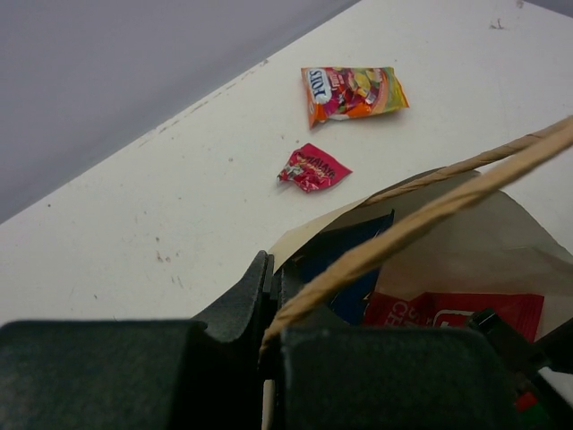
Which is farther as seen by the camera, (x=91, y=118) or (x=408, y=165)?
(x=91, y=118)

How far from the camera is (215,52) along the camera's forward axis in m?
0.635

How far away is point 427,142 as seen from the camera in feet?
1.697

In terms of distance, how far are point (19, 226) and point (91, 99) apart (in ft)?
0.747

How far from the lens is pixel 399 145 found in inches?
20.51

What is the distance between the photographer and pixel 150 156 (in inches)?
22.70

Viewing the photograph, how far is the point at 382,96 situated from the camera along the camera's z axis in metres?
0.546

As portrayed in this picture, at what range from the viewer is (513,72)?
0.568 metres

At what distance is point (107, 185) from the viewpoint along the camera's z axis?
556 millimetres

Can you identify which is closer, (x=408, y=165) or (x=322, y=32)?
(x=408, y=165)

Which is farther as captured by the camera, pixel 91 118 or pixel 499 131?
pixel 91 118

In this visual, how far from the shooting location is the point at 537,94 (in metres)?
0.538

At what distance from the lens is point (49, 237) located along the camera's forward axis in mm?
518

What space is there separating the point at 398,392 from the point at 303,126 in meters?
0.559

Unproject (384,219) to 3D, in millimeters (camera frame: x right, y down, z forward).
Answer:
(48, 1, 183)

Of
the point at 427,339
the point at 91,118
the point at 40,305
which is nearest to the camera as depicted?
the point at 427,339

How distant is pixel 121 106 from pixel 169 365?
653 millimetres

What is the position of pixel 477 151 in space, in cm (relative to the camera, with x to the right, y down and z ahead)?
(26.7, -9.5, 49.8)

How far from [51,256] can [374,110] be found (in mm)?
523

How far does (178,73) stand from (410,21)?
453 millimetres

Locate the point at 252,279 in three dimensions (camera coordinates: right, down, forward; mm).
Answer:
(-13, 20, 112)

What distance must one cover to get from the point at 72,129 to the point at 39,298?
10.61 inches

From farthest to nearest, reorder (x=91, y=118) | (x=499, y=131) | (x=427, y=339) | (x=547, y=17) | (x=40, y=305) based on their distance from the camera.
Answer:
(x=547, y=17) > (x=91, y=118) > (x=499, y=131) > (x=40, y=305) > (x=427, y=339)
